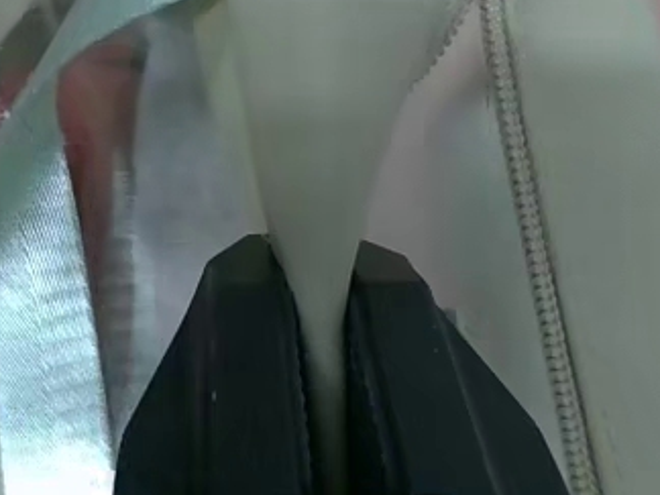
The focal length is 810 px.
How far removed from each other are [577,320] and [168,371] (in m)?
0.066

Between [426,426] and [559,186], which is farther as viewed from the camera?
[559,186]

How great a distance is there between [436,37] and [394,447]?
1.79 inches

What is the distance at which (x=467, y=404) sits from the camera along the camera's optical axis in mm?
68

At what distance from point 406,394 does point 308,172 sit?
22 millimetres

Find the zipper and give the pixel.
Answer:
(510, 115)

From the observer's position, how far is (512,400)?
2.80 inches

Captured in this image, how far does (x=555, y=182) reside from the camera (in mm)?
118

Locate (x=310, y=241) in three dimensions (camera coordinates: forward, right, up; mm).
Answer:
(75, -2, 1)

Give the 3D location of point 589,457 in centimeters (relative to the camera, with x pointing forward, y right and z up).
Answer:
(11.3, 3.3, -2.7)

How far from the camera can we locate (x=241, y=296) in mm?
73

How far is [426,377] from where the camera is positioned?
69 mm

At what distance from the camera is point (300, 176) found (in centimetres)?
7.5

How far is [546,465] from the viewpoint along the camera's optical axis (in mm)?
68

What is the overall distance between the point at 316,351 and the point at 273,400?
0.010 m

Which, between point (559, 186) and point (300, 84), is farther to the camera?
point (559, 186)

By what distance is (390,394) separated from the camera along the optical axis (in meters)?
0.067
